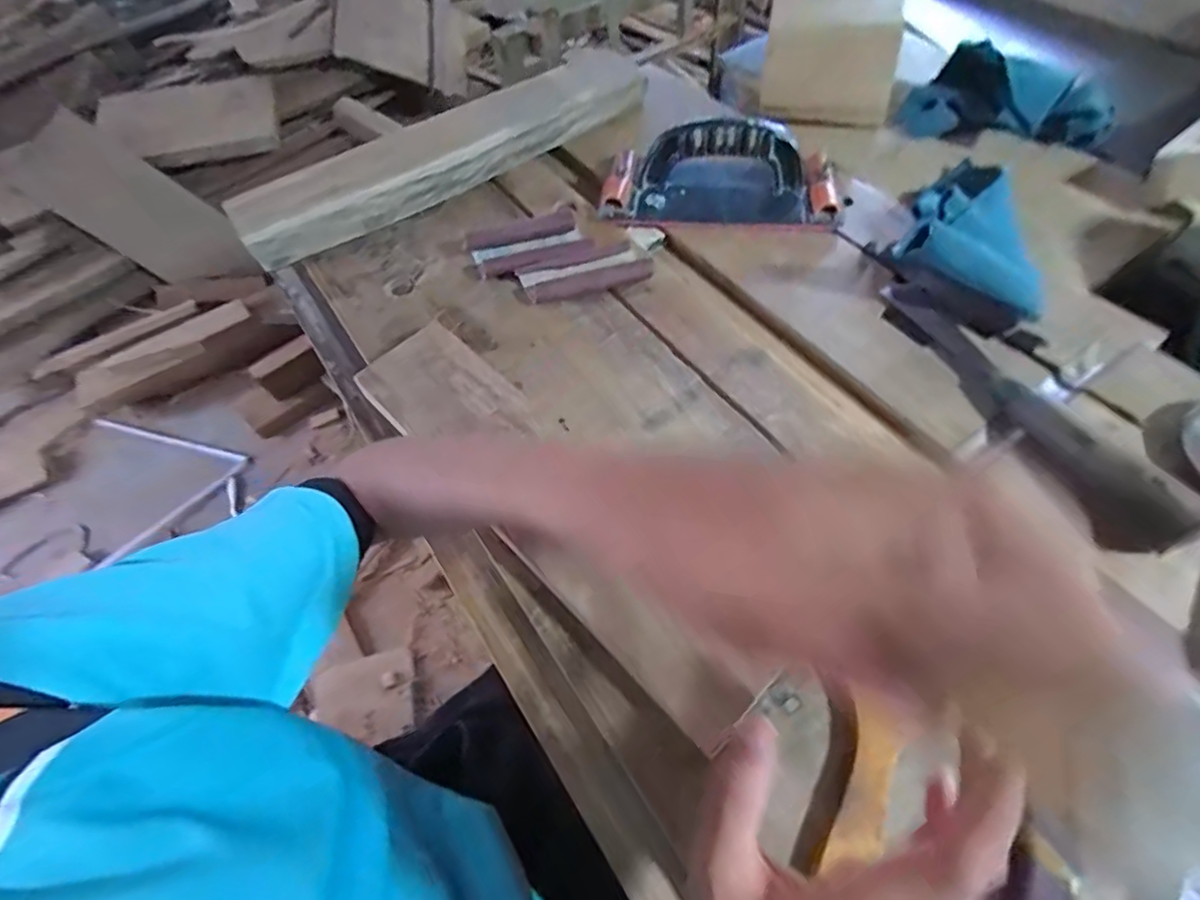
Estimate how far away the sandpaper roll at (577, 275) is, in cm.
49.2
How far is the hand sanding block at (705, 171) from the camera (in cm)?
52.8
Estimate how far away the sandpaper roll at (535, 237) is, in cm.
51.5
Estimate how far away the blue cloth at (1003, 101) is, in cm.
59.6
